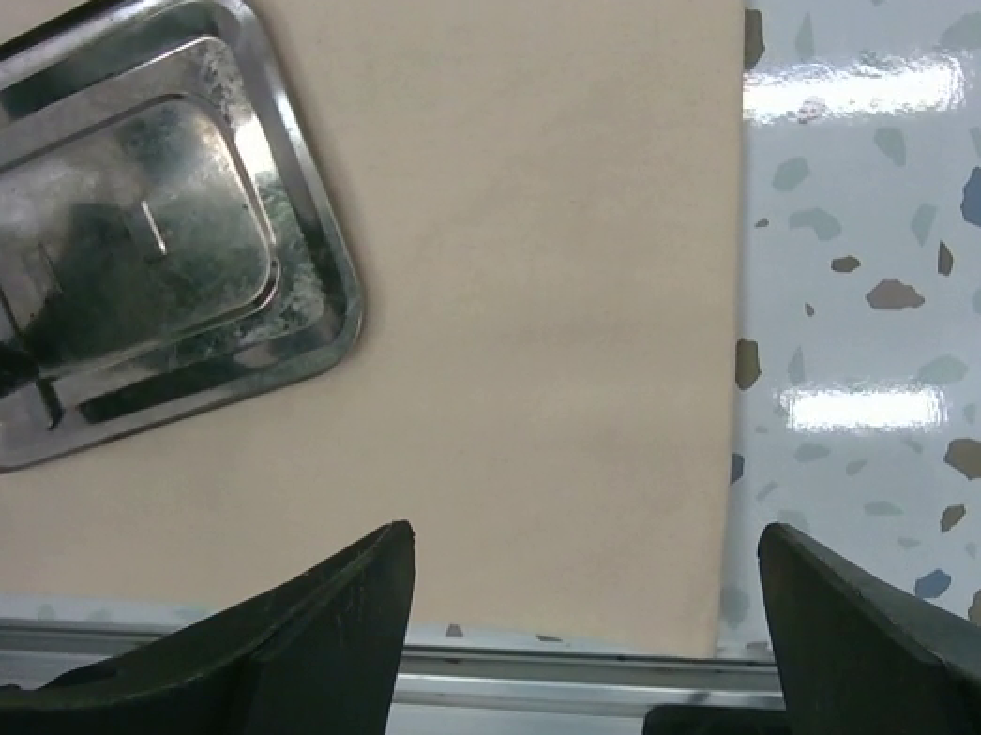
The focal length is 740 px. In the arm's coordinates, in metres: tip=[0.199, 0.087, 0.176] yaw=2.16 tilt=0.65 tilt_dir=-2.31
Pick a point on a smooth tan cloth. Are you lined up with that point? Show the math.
Smooth tan cloth: at (526, 149)
Going straight down, the gripper lands at: (662, 398)
Error right in the image ≈ -0.055 m
Error up in the image ≈ 0.098 m
Image right, in the arm's axes = (cos(yaw), sin(yaw)) = (cos(2.16), sin(2.16)) = (-0.556, 0.831)
Image up, in the arm's axes = (-sin(yaw), cos(yaw)) = (-0.831, -0.556)
Move = error right × image right + error up × image up = -0.055 × (-0.556, 0.831) + 0.098 × (-0.831, -0.556) = (-0.051, -0.100) m
New position = tip + move = (0.199, 0.087) + (-0.051, -0.100) = (0.148, -0.013) m
Length of the move = √((-0.051)² + (-0.100)²) = 0.112 m
Lined up (within 0.02 m)? 0.112 ≥ 0.02, so no
